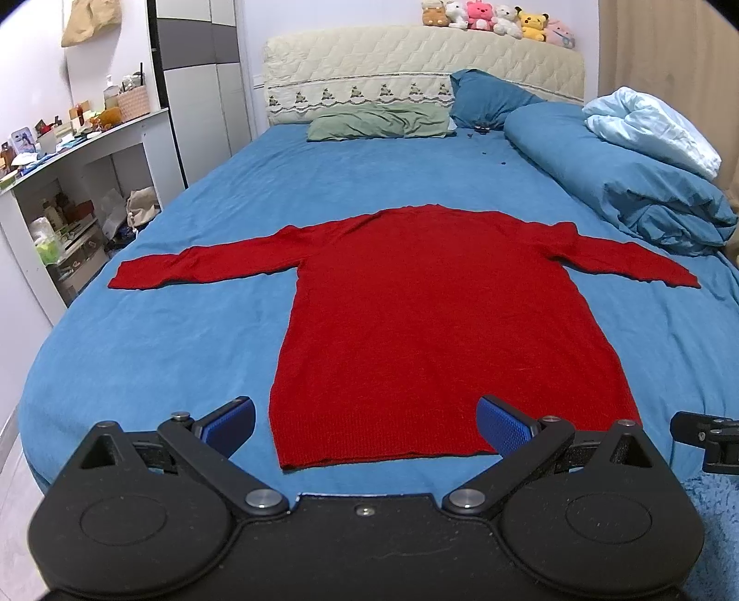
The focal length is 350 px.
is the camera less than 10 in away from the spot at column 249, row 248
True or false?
false
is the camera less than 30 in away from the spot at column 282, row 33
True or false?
false
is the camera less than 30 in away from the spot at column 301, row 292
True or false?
true
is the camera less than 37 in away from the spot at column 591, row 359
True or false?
true
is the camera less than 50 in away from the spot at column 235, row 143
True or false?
false
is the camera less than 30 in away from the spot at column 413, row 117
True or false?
false
